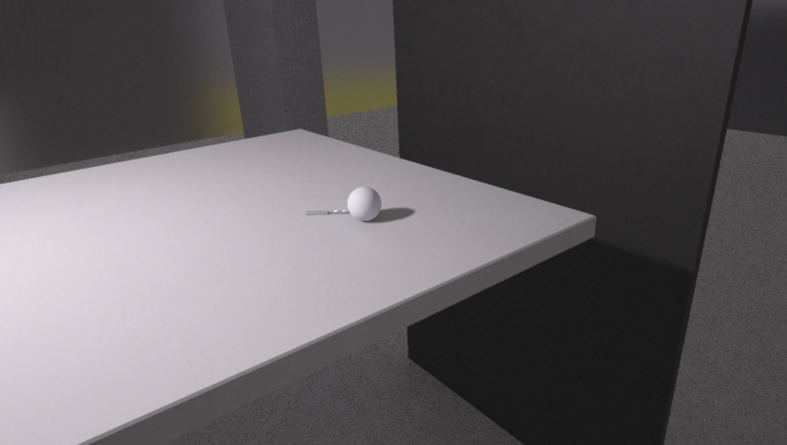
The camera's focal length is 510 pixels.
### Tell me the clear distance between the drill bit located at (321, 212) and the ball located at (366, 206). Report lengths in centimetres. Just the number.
1.0

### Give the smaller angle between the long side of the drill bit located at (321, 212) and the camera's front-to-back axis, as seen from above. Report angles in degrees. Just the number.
86

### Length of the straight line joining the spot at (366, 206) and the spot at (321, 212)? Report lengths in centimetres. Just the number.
8.0

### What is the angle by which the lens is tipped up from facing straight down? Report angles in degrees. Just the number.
68

